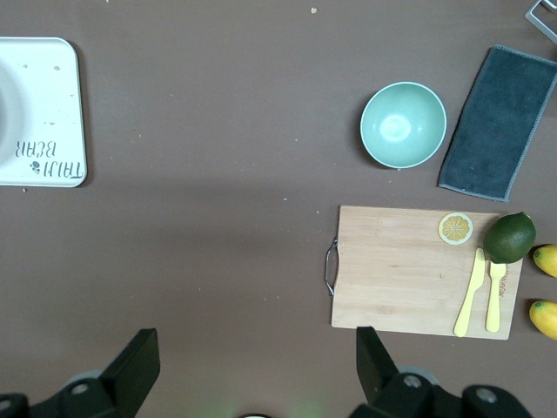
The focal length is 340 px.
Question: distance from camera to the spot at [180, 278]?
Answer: It's 0.662 m away.

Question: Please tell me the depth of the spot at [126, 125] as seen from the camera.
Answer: 0.616 m, roughly.

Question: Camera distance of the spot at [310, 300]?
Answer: I'd say 0.648 m.

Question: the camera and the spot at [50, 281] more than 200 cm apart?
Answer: no

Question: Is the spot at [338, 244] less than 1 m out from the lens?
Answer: yes

